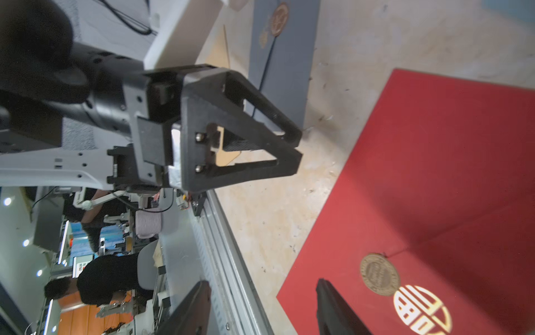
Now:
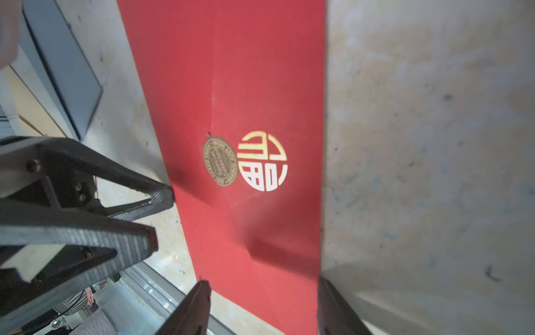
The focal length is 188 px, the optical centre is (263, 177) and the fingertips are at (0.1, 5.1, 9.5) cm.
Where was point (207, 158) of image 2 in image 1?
[367, 262]
